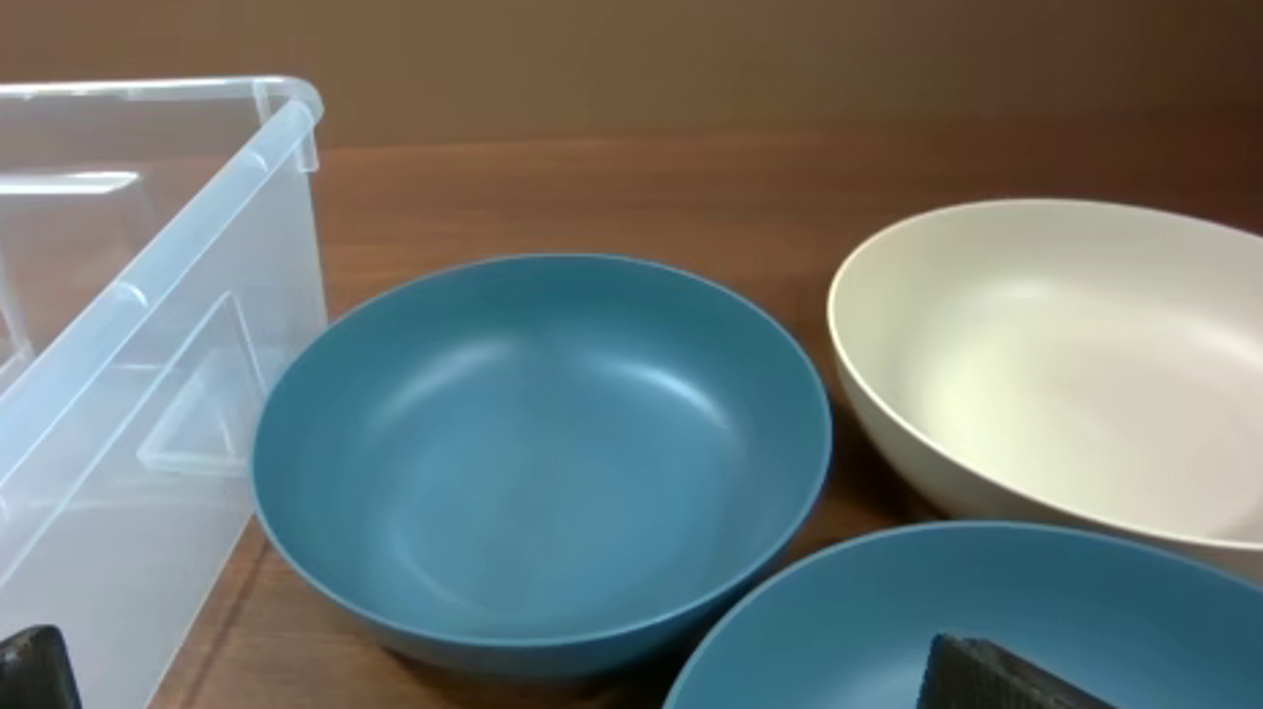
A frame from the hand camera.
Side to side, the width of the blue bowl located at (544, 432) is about 7.5 inches.
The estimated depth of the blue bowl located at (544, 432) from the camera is 14.5 inches.
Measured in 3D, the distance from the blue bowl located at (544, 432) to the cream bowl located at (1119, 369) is 9.6 inches.
